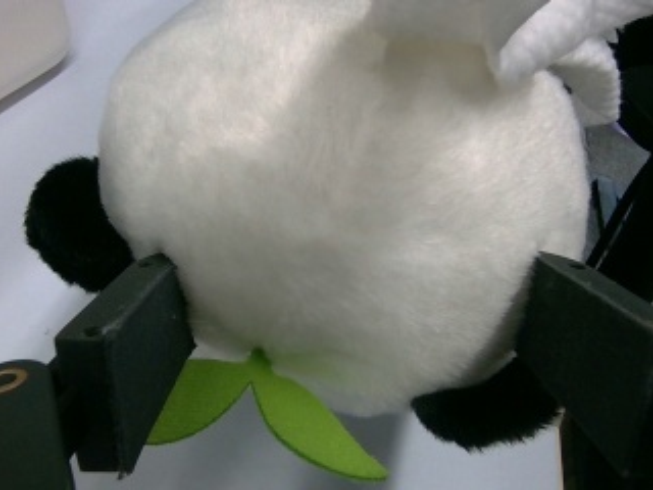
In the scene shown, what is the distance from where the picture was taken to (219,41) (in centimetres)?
8.4

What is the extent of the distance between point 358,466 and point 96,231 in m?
0.077

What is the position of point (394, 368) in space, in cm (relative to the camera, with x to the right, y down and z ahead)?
(1.3, 2.4, 8.8)

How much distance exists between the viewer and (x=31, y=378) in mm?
60

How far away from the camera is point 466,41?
0.077m

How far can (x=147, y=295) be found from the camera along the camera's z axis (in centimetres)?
7.5

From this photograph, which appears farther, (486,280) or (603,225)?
(603,225)

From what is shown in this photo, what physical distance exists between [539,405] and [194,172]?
87 mm

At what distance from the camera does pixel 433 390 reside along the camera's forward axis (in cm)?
9.5

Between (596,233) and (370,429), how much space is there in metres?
1.304

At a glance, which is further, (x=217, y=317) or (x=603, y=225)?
(x=603, y=225)

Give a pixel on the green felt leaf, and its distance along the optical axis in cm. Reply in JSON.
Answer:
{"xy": [276, 415], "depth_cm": 8.7}

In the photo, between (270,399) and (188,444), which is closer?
(270,399)

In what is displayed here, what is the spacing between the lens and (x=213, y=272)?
8.7 cm

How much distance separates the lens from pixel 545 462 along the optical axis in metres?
0.178

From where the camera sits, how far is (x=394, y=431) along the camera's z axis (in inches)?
6.90

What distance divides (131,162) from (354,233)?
47 millimetres

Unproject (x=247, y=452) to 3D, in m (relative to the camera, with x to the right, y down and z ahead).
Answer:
(-0.029, 0.076, 0.161)
